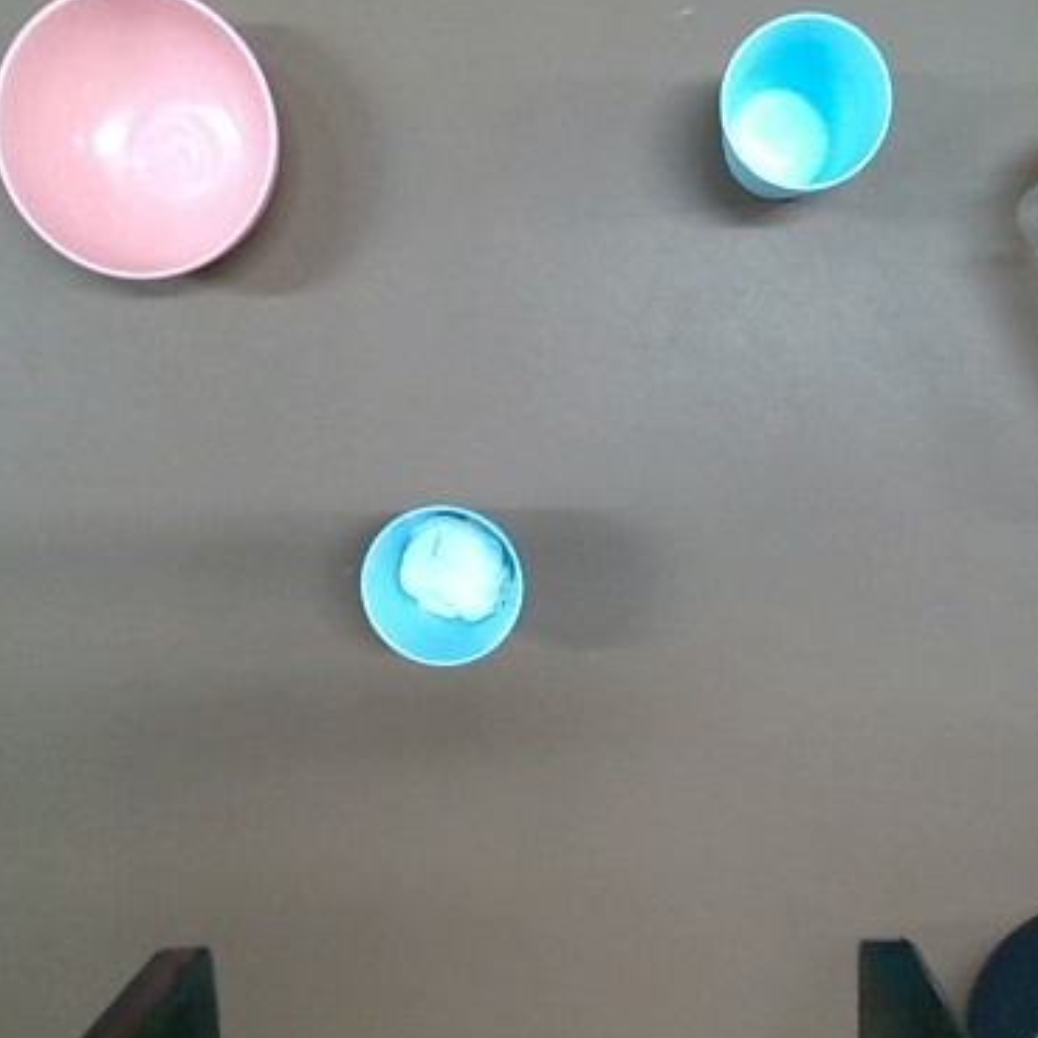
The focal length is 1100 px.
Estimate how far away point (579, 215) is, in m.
0.57
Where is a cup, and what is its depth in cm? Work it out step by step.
Position in the image: (805, 91)
Endpoints: (805, 12), (805, 193)
Apparent size = 193 - 12 = 181 px
Actual size ≈ 8.9 cm
Depth = focal length · actual size / apparent size = 1100 · 8.9 / 181 = 54.1 cm
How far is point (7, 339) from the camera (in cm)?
57.8
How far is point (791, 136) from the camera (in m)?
0.56
